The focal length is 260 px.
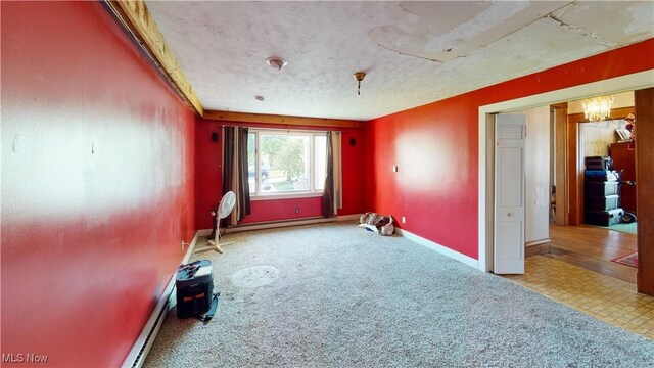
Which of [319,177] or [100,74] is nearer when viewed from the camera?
[100,74]

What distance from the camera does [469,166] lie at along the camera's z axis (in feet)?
11.7

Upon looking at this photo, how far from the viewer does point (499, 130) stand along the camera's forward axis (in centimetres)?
325

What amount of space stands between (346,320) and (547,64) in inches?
124

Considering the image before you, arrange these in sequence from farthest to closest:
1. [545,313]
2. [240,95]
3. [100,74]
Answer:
[240,95] > [545,313] > [100,74]

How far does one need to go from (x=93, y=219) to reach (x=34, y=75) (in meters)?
0.69

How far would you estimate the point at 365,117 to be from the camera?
5.59m

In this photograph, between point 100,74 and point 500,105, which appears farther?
point 500,105

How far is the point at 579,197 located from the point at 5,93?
8068mm

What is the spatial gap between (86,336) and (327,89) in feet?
10.5

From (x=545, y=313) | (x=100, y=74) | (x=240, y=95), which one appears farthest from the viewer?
(x=240, y=95)

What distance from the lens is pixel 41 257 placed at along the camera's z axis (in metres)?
0.93

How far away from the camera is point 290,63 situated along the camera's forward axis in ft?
8.41

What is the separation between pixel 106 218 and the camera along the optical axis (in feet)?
4.66

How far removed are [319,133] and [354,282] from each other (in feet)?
12.3

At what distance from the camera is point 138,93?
74.9 inches

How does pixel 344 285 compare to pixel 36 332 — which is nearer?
pixel 36 332

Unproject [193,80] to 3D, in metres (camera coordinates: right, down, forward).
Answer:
(-1.60, -1.24, 3.09)

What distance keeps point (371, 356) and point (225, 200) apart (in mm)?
3009

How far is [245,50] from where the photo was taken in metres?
2.28

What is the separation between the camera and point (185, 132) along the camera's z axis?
3832 mm

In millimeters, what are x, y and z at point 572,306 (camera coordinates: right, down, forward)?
(2378, 1182, 2496)

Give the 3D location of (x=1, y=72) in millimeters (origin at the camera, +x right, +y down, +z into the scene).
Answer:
(-967, -332, 766)
